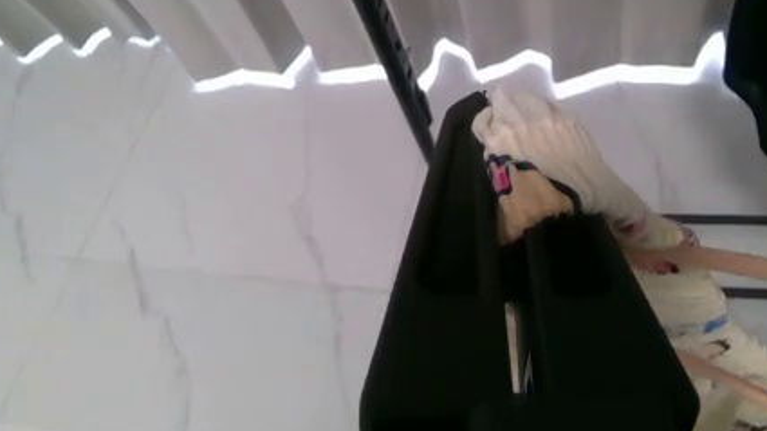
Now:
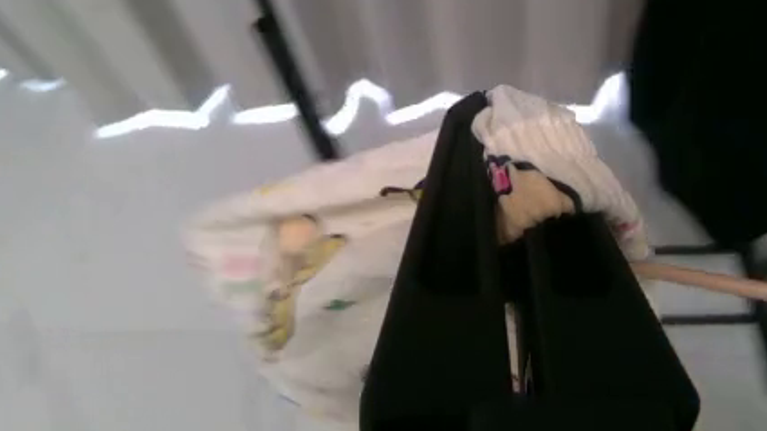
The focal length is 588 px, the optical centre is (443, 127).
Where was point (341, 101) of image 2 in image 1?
[429, 58]
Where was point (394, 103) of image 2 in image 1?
[477, 62]
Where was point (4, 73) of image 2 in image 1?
[109, 31]
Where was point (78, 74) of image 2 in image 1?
[174, 32]
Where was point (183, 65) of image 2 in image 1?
[269, 24]
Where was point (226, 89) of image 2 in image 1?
[309, 50]
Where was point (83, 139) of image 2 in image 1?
[182, 95]
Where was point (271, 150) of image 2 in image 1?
[360, 107]
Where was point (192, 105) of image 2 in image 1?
[278, 66]
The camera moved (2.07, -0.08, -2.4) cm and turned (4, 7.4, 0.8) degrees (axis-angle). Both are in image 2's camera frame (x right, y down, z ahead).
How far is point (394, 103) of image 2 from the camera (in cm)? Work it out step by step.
In image 1: (477, 62)
Lens distortion: small
Corrected for the turn = (477, 62) rotated by (-4, -7.4, -0.8) degrees = (400, 103)
Parallax in x = 400 - 394 = 6 px, too small to triangulate
Depth ~ 144.6 cm
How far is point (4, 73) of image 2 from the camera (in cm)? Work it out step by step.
In image 1: (109, 31)
Lens distortion: small
Corrected for the turn = (109, 31) rotated by (-4, -7.4, -0.8) degrees = (3, 72)
Parallax in x = 3 - 4 = -1 px, too small to triangulate
Depth ~ 159.7 cm
